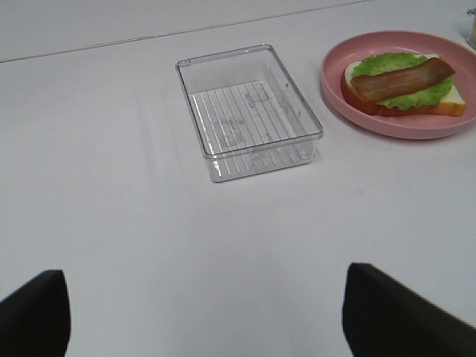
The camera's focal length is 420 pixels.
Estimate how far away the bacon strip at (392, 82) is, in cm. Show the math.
Actual span ≈ 12.3 cm
Edge pixels: (357, 91), (452, 68)
Span in pixels = √((452 - 357)² + (91 - 68)²) = 98 px
Depth = focal length × actual span / span in pixels = 420 × 12.3 / 98 = 52.7 cm
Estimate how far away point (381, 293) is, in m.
0.10
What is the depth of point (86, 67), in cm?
65.0
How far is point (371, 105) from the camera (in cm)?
51.5
